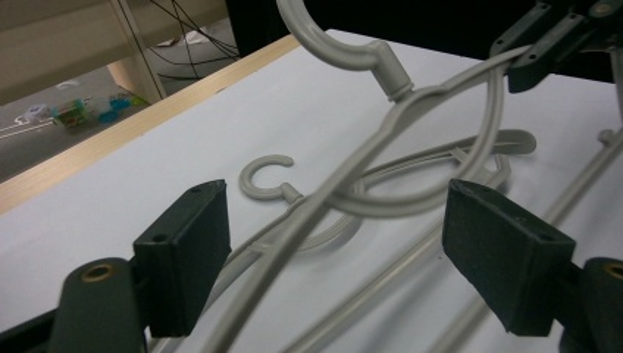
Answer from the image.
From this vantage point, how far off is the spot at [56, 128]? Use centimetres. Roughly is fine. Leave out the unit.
159

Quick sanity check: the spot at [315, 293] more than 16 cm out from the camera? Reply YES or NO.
YES.

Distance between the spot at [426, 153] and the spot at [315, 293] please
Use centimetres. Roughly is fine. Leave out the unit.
18

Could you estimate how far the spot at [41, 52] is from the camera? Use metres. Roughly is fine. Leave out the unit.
1.17

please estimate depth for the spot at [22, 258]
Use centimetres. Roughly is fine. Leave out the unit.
28

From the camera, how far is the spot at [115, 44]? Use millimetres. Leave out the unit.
1306

